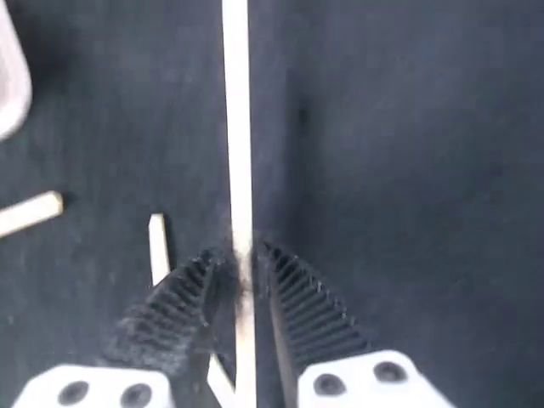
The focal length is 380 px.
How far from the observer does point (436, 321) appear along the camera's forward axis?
14.7 cm

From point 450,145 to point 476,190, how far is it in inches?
0.76

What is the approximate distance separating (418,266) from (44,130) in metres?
0.15

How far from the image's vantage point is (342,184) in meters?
0.14

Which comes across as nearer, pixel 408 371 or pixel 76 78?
pixel 408 371

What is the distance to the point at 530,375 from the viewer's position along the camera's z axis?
0.483ft

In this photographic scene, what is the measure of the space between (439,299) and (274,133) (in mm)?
88

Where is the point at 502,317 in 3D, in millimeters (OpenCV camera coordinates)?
(89, 45, 146)

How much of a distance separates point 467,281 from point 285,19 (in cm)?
11.7

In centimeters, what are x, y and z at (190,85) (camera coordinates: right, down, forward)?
(-2.8, -4.1, 14.1)

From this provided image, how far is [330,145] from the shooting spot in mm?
142

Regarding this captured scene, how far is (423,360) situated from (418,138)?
8.4 cm

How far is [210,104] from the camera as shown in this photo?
0.14m

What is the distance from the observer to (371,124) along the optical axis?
0.14m

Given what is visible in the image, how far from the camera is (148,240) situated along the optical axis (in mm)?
147

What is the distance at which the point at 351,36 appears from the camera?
13.9 cm

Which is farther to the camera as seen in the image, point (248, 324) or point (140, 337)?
point (248, 324)

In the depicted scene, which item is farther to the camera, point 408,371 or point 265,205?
point 265,205

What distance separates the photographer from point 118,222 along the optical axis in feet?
0.48

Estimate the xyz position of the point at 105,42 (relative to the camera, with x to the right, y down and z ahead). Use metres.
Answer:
(-0.058, -0.057, 0.141)

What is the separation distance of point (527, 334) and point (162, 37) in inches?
6.89
